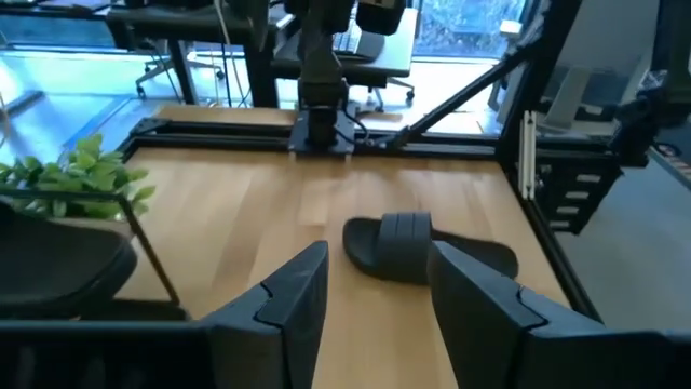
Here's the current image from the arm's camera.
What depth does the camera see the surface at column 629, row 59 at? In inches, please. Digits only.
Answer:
53.8
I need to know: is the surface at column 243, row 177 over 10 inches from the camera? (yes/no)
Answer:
Yes.
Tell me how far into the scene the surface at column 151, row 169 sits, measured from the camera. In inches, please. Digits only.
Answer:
26.1
